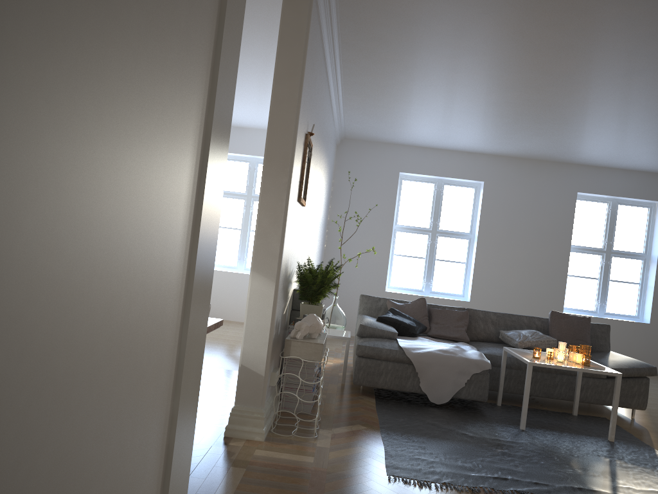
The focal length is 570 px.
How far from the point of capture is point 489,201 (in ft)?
26.5

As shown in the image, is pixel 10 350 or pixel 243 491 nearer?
pixel 10 350

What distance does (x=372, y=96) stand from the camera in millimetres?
5882

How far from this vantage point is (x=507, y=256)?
317 inches

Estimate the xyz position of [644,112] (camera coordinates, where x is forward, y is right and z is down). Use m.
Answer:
(5.35, 2.96, -1.35)

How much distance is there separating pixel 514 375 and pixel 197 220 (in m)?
4.49

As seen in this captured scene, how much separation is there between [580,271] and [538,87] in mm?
4082

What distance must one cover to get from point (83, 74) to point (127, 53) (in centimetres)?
11

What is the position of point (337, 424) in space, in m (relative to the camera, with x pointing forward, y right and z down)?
(3.77, 0.05, 1.11)

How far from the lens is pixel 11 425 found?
20.7 inches

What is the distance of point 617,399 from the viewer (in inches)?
163

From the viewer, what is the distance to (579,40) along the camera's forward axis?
3953mm

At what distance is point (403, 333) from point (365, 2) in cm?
280

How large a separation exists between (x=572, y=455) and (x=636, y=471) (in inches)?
14.5

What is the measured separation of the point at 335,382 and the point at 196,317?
405cm

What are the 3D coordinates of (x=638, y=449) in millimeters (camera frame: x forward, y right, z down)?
(3996, 2170, 1359)

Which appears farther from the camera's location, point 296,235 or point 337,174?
point 337,174

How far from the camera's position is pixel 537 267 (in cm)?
804

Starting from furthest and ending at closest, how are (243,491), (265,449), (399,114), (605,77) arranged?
(399,114), (605,77), (265,449), (243,491)

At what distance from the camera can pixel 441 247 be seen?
835 centimetres

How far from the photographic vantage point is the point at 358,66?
502 cm

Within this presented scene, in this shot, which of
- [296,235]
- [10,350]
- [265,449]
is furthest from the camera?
[296,235]

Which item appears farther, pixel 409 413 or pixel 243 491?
pixel 409 413
